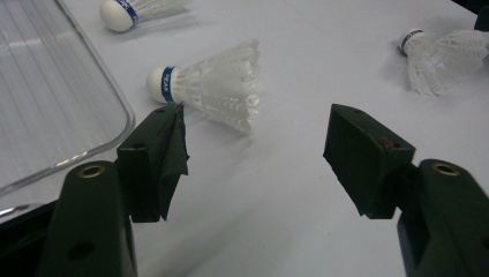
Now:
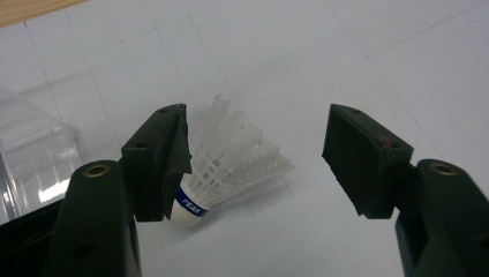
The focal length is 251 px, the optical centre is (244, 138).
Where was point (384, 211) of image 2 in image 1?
on the gripper
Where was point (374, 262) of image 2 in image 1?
[263, 60]
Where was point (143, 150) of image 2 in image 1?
on the gripper
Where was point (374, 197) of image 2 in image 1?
on the gripper
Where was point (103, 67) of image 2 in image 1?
out of view
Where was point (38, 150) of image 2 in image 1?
out of view
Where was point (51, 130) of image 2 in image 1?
out of view
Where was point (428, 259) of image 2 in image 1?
on the gripper
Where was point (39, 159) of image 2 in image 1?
out of view
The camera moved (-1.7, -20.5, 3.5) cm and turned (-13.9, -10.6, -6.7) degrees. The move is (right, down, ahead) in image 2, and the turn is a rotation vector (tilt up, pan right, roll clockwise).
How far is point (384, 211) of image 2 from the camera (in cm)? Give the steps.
Match in image 1: it moves with the camera, so can't triangulate
Depth ≈ 8.3 cm
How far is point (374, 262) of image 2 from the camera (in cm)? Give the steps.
Match in image 1: (263, 60)
Lens distortion: small
Corrected for the turn = (263, 60) rotated by (13.9, 10.6, 6.7) degrees = (331, -12)
Parallax in y = -12 − 262 = -274 px
Pixels from centre = -12 − 138 = -150 px
Depth = (focal length × move down − pixels from centre × move ahead) ÷ parallax = (251 × (-20.5) − (-150) × 3.5) ÷ (-274) = (-5145.5 − (-525)) ÷ (-274) = -4620.5 ÷ (-274) = 16.9 cm
